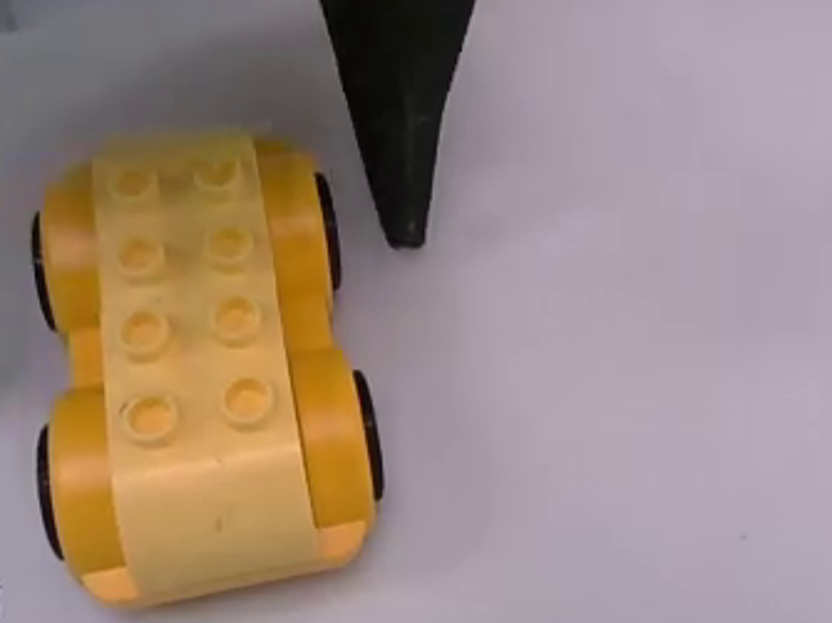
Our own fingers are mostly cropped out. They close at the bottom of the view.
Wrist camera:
Does the TCP fall short of the studded yellow block after 30 millimeters along its heading? (Y/N)

Y.

L/R offset to the studded yellow block from the tips?

Approximately 44 millimeters to the left.

